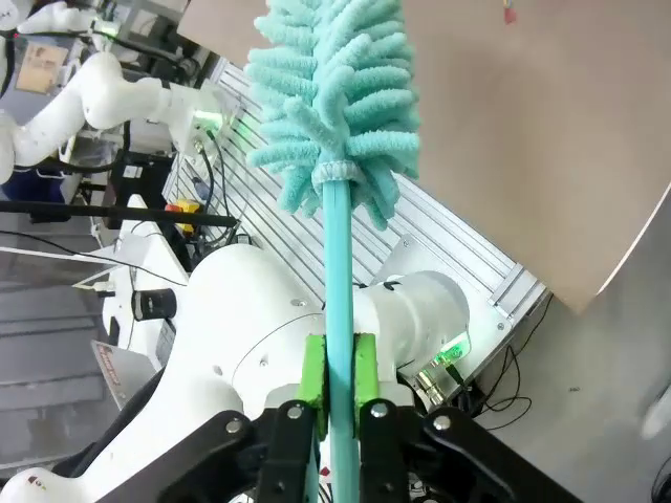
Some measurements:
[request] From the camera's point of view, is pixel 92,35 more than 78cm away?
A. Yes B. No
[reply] A. Yes
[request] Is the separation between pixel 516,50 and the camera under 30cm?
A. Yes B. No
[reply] B. No
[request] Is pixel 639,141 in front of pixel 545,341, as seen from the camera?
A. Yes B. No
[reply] A. Yes
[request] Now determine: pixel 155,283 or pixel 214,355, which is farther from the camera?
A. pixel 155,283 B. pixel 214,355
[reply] A. pixel 155,283
